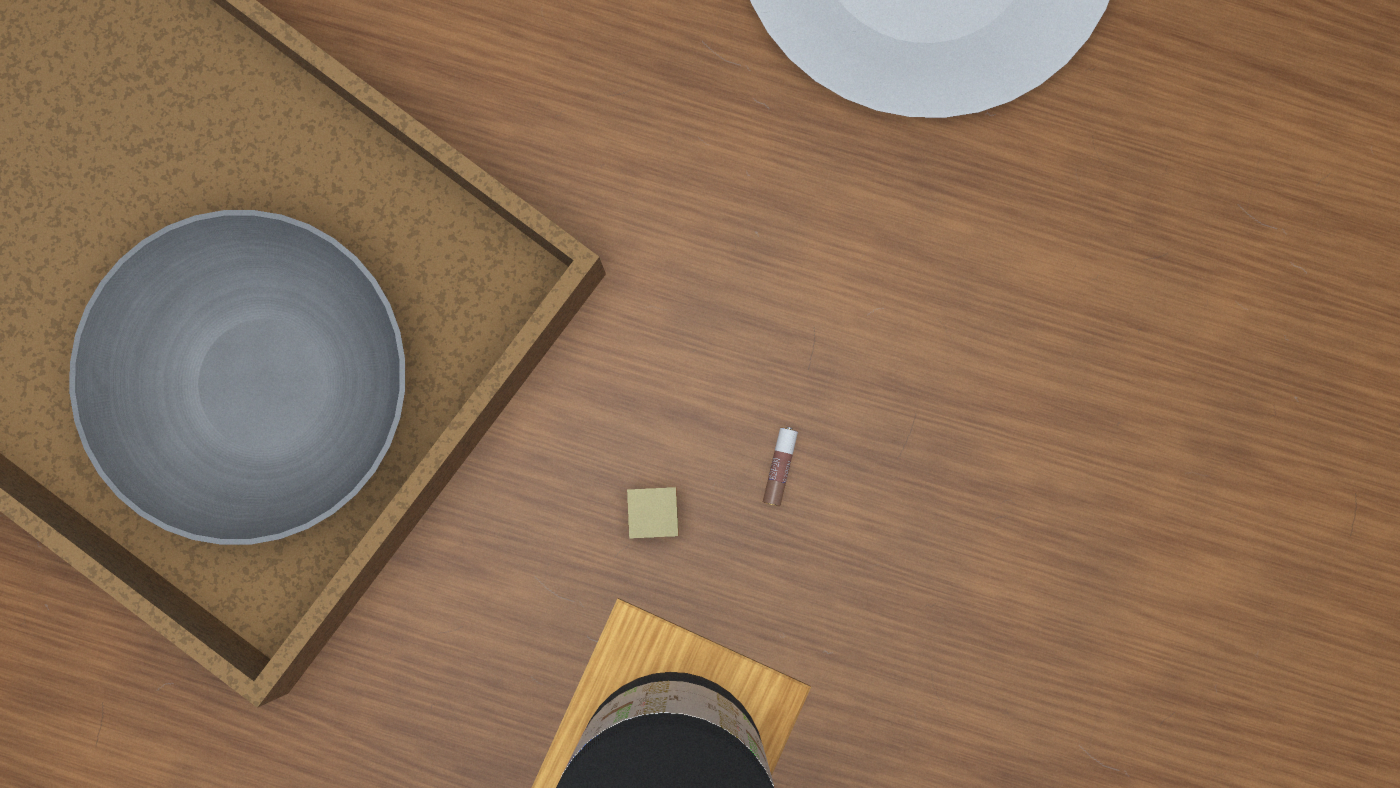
Is point (345, 269) less than 0.6 m away from where the picture was taken? True or false? False
Say the depth of point (982, 770). (Unit: m) 1.054
I need the actual distance from point (982, 770) to the cube at (652, 512), not the on-screen one. (Unit: m) 0.239
Estimate, in the real 3D scene, the distance from point (197, 675) to the bowl at (237, 377). (Unit: m) 0.171
Camera distance of the battery at (780, 466) in m? 1.054
Need depth of the cube at (652, 512) from the camera. (Unit: m) 1.035
What distance is the bowl at (237, 377) from the camera at in m? 1.060
